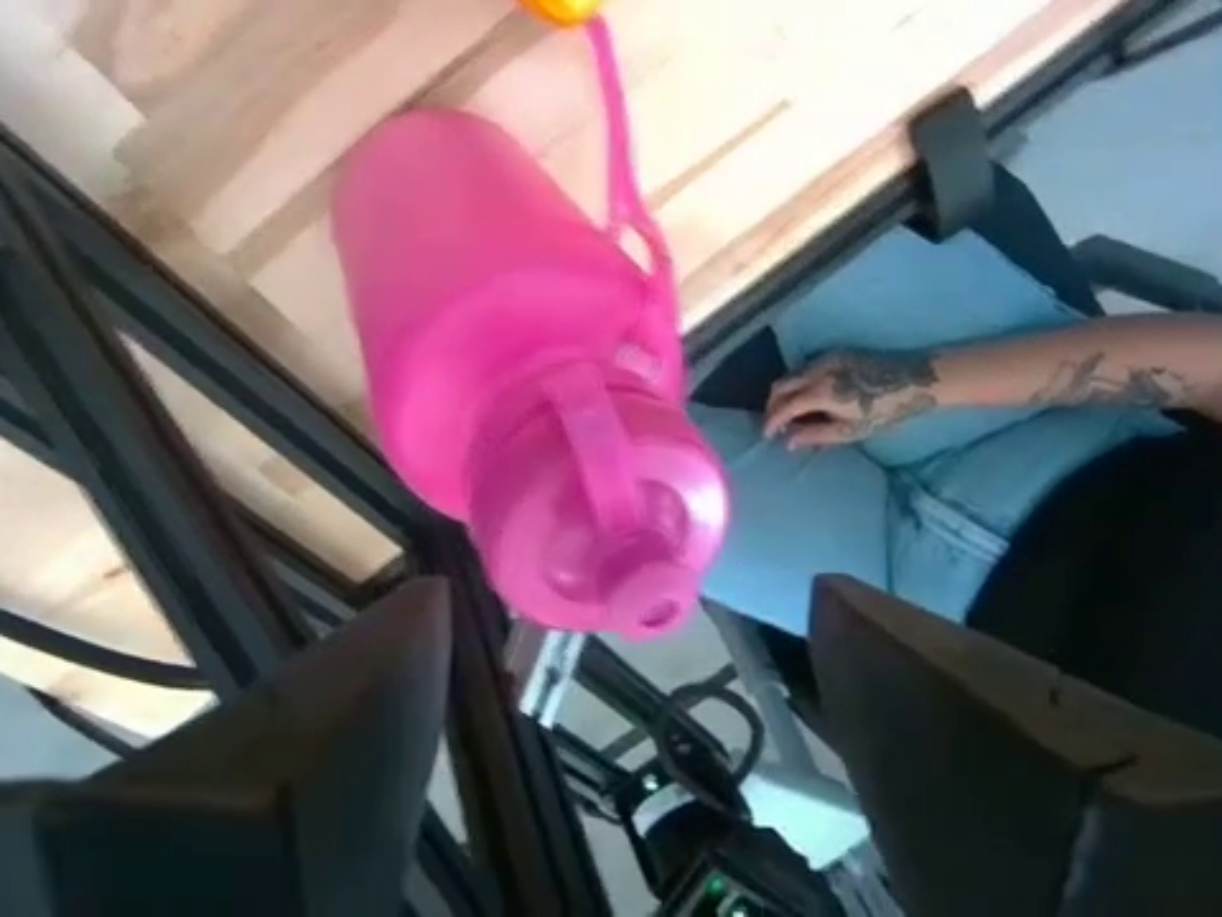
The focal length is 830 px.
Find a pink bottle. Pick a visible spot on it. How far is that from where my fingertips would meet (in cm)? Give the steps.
Where the fingertips would meet: at (641, 611), depth ≈ 11.0 cm
Pink bottle: at (518, 322), depth ≈ 17.1 cm
Forward = object depth - fingertip depth = 17.1 - 11.0 = 6.1 cm
Right of the fingertips ≈ -2.0 cm
Down from the fingertips ≈ -4.9 cm
Straight-line distance = √(forward² + right² + down²) = √(6.1² + (-2.0)² + (-4.9)²) = 8.1 cm
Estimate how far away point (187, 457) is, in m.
0.209
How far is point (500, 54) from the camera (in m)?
0.267
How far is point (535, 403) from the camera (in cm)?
15.0
